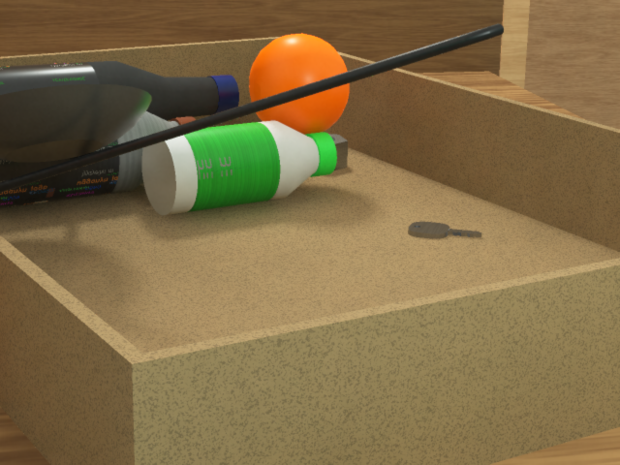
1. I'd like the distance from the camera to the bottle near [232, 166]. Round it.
About 83 centimetres from the camera.
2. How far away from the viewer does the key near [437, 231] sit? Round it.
About 81 centimetres.
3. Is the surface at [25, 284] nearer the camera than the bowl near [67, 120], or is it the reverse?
The closer one is the surface at [25, 284].
